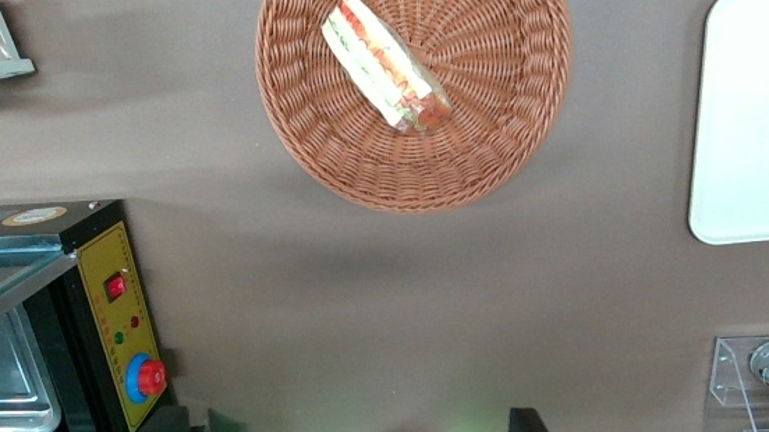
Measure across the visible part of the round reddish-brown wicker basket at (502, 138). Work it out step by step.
Physical size ≈ 29.1 cm
Edges: (255, 57), (570, 57)
Size in pixels = 570 - 255 = 315 px
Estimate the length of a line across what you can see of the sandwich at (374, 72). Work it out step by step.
Physical size ≈ 5.6 cm
Edges: (357, 88), (406, 45)
Size in pixels = sqrt((406 - 357)^2 + (88 - 45)^2) = 65 px
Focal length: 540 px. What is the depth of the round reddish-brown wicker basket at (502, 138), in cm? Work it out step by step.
Distance = focal length * physical size / size in pixels = 540 * 29.1 / 315 = 49.9 cm
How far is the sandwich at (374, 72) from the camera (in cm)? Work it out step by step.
Distance = focal length * physical size / size in pixels = 540 * 5.6 / 65 = 46.5 cm
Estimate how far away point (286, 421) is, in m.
0.736
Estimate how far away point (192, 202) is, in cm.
62.4
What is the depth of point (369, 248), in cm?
63.5
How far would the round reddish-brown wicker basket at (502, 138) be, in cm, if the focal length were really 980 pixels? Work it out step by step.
Distance = focal length * physical size / size in pixels = 980 * 29.1 / 315 = 90.5 cm
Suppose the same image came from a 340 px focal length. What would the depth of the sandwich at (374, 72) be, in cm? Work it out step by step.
Distance = focal length * physical size / size in pixels = 340 * 5.6 / 65 = 29.3 cm
